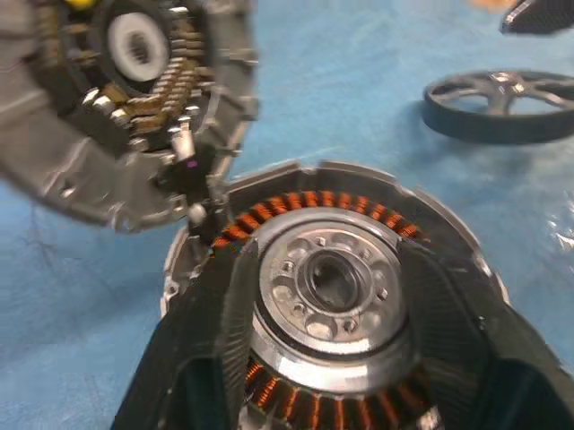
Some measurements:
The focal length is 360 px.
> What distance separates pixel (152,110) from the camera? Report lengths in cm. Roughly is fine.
The camera is 9 cm from pixel (152,110).
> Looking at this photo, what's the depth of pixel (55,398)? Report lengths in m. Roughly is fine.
Close to 0.10 m.
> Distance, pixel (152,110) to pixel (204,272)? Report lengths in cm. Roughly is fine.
Somewhere around 5 cm.
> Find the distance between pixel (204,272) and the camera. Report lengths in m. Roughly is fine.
Somewhere near 0.09 m.
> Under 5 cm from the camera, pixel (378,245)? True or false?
False
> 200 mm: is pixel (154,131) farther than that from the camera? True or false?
False
